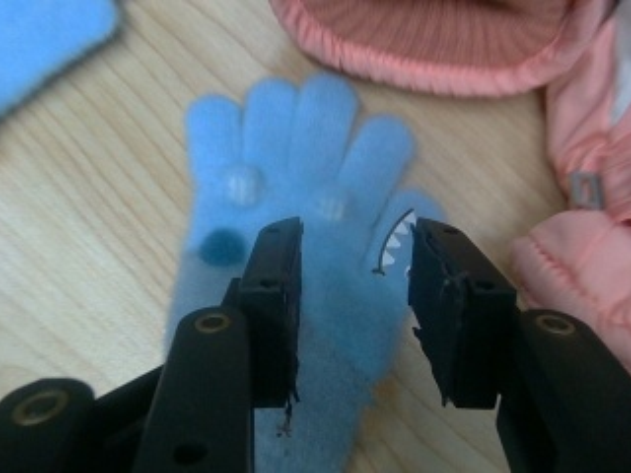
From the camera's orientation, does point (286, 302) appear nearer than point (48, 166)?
Yes

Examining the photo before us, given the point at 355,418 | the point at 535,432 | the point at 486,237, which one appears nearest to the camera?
the point at 535,432

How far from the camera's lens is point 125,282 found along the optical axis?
136 mm

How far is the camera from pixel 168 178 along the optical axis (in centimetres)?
14.3

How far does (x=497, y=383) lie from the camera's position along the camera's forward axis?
0.08 meters

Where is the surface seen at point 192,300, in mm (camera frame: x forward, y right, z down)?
(125, -36, 19)

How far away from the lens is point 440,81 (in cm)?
14.4

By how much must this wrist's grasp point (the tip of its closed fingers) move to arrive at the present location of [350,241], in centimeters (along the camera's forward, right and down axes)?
(2.2, 0.2, -0.5)

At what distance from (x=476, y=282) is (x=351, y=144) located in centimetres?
8.1

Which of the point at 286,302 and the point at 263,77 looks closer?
the point at 286,302

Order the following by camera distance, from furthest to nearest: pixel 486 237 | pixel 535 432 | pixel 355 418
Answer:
pixel 486 237, pixel 355 418, pixel 535 432

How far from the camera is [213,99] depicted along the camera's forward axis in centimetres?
14.4

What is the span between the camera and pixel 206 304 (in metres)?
0.12

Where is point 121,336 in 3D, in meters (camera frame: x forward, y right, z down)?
(0.133, -0.060, 0.031)

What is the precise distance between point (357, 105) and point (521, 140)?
6.1 cm

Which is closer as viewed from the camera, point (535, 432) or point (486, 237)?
point (535, 432)

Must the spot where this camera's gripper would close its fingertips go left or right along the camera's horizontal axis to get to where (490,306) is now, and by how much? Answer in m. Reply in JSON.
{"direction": "right", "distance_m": 0.021}

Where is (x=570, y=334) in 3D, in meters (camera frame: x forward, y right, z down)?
(0.068, 0.041, 0.016)

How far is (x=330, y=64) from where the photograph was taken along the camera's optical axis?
14.5 cm

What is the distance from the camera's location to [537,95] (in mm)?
157

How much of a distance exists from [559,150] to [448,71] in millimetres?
44

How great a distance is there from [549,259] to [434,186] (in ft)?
0.15

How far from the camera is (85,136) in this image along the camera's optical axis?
14.4cm

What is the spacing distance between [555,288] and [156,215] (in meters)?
0.12

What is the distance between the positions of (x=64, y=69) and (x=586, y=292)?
17.7cm

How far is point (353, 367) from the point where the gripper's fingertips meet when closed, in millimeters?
36

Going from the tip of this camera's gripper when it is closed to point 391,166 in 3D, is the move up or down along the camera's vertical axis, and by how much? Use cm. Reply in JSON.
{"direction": "up", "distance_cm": 3.0}
